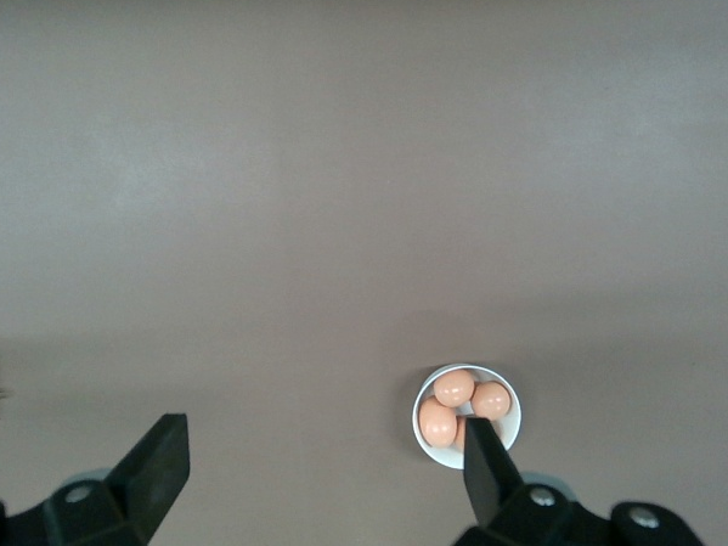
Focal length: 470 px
how far is the hand from the egg at (453, 387) at the finger tips
Report lengths in millimetres. Roughly is fine. Return JSON. -> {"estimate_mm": 368}
the bowl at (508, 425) less than 200 millimeters from the end effector fingertips
Return JSON. -> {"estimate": false}
